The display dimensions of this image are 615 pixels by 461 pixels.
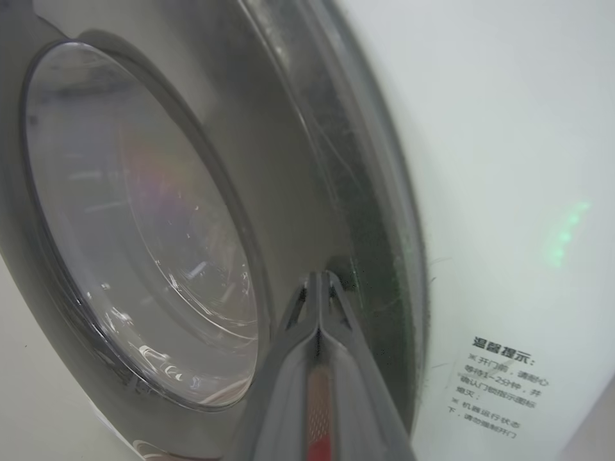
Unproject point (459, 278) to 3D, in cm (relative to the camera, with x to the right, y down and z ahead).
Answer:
(5.7, 1.8, 11.7)

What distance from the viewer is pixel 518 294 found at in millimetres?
107

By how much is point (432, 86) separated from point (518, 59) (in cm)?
2.4

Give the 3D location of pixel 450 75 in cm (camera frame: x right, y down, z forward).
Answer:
(4.4, -4.7, 9.5)

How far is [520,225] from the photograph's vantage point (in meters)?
0.10

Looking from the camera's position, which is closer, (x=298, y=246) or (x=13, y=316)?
(x=298, y=246)

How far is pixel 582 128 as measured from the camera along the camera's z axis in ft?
0.27

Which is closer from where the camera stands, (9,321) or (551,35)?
(551,35)

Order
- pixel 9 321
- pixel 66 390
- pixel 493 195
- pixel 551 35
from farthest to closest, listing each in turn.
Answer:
1. pixel 9 321
2. pixel 66 390
3. pixel 493 195
4. pixel 551 35

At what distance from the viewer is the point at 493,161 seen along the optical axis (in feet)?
0.32

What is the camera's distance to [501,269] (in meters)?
0.11

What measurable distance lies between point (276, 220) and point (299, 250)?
0.01 metres

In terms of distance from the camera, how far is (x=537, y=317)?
0.349 ft

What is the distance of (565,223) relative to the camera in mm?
93

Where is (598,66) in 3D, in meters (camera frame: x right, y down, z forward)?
(0.074, -0.042, 0.076)

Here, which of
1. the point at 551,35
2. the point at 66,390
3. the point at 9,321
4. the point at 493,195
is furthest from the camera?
the point at 9,321

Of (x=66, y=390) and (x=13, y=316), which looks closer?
(x=66, y=390)

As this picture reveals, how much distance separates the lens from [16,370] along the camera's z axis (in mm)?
691

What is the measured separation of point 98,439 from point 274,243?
698 millimetres

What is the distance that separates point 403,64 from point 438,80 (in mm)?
12

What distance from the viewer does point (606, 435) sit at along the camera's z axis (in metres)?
0.61

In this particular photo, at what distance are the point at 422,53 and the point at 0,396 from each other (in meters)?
0.96
